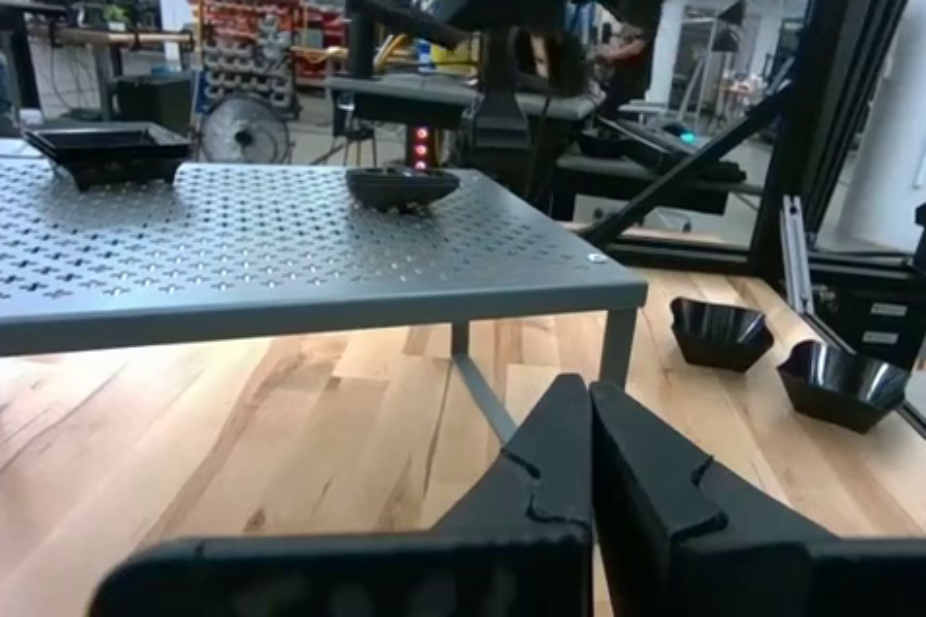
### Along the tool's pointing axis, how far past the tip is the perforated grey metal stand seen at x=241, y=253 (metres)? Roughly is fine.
Around 0.15 metres.

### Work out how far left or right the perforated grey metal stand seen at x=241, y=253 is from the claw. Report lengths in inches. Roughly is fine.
5 inches to the left.

